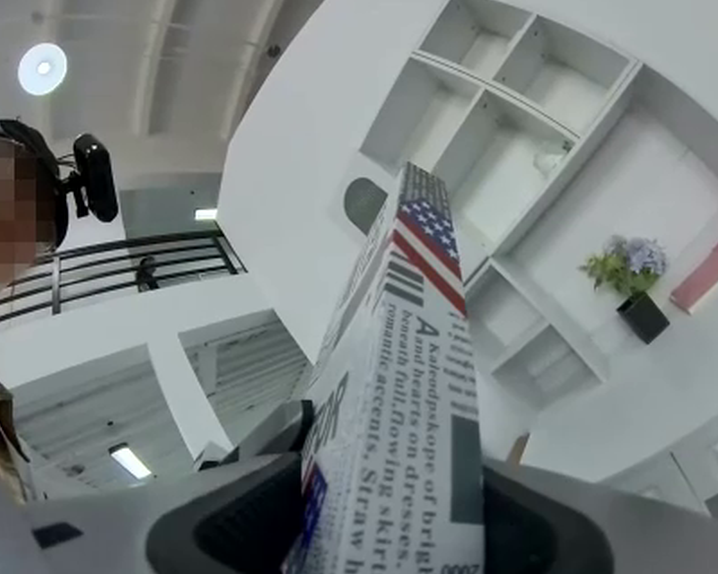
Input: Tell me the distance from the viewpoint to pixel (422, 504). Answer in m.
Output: From where the picture was taken, pixel (422, 504) is about 0.056 metres away.
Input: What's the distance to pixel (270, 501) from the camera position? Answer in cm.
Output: Looking through the camera, pixel (270, 501) is about 6.7 centimetres away.
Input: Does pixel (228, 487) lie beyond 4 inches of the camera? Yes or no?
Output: no
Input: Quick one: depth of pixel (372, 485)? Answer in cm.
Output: From the viewpoint of this photo, pixel (372, 485) is 5.7 centimetres away.
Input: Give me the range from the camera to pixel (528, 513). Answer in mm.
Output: The depth of pixel (528, 513) is 42 millimetres.
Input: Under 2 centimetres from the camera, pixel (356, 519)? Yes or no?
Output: no
